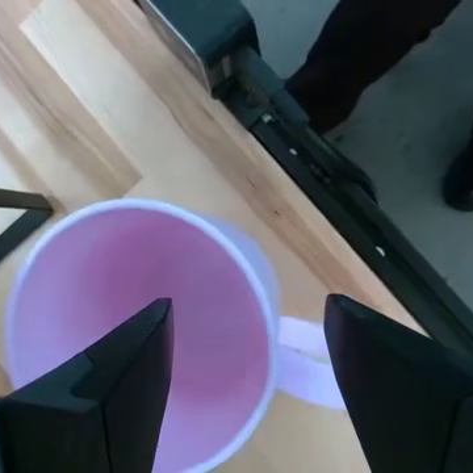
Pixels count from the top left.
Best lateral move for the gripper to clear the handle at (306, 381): left.
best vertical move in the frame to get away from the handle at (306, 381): up
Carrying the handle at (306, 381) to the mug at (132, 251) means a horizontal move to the left in the frame.
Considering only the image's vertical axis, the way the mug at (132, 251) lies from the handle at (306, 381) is up.
